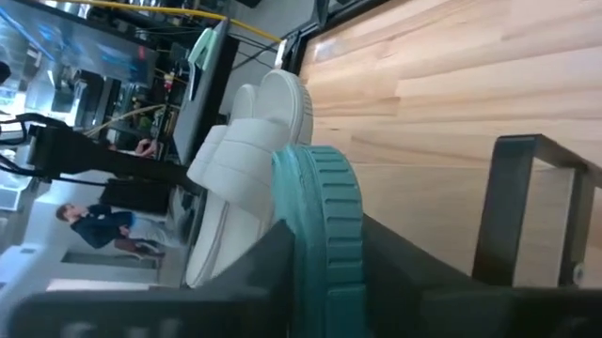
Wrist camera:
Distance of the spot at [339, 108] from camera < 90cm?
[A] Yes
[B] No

A

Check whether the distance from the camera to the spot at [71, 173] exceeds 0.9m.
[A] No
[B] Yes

A

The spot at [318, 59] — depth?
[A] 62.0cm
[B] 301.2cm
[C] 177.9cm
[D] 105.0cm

A

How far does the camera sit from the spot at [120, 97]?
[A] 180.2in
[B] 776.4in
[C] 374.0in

A

